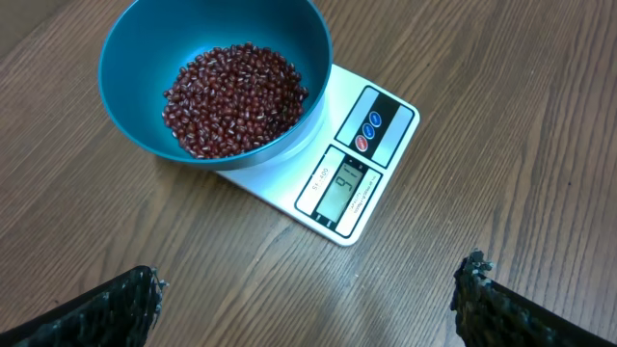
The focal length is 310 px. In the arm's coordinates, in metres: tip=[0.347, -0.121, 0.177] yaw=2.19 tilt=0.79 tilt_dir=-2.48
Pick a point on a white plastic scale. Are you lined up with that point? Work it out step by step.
White plastic scale: at (322, 181)
Going straight down, the gripper lands at: (316, 284)
Gap right in the image ≈ 0.005 m
Gap up in the image ≈ 0.087 m
Image right, in the arm's axes = (cos(yaw), sin(yaw)) = (cos(2.19), sin(2.19)) = (-0.580, 0.814)
Image up, in the arm's axes = (-sin(yaw), cos(yaw)) = (-0.814, -0.580)
Move = gap right × image right + gap up × image up = 0.005 × (-0.580, 0.814) + 0.087 × (-0.814, -0.580) = (-0.074, -0.046) m
New position = tip + move = (0.347, -0.121) + (-0.074, -0.046) = (0.273, -0.167) m
Distance to move = √((-0.074)² + (-0.046)²) = 0.087 m
Lined up (within 0.02 m)? 0.087 ≥ 0.02, so no
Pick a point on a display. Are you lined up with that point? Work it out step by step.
Display: at (341, 189)
Going straight down, the gripper lands at: (316, 284)
Gap right in the image ≈ 0.022 m
Gap up in the image ≈ 0.080 m
Image right, in the arm's axes = (cos(yaw), sin(yaw)) = (cos(2.19), sin(2.19)) = (-0.580, 0.814)
Image up, in the arm's axes = (-sin(yaw), cos(yaw)) = (-0.814, -0.580)
Move = gap right × image right + gap up × image up = 0.022 × (-0.580, 0.814) + 0.080 × (-0.814, -0.580) = (-0.078, -0.028) m
New position = tip + move = (0.347, -0.121) + (-0.078, -0.028) = (0.269, -0.149) m
Distance to move = √((-0.078)² + (-0.028)²) = 0.083 m
Lined up (within 0.02 m)? 0.083 ≥ 0.02, so no
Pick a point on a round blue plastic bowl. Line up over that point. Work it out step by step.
Round blue plastic bowl: at (166, 30)
Going straight down, the gripper lands at: (316, 284)
Gap right in the image ≈ -0.128 m
Gap up in the image ≈ 0.203 m
Image right, in the arm's axes = (cos(yaw), sin(yaw)) = (cos(2.19), sin(2.19)) = (-0.580, 0.814)
Image up, in the arm's axes = (-sin(yaw), cos(yaw)) = (-0.814, -0.580)
Move = gap right × image right + gap up × image up = -0.128 × (-0.580, 0.814) + 0.203 × (-0.814, -0.580) = (-0.091, -0.222) m
New position = tip + move = (0.347, -0.121) + (-0.091, -0.222) = (0.256, -0.343) m
Distance to move = √((-0.091)² + (-0.222)²) = 0.240 m
Lined up already (within 0.02 m)? 0.240 ≥ 0.02, so no
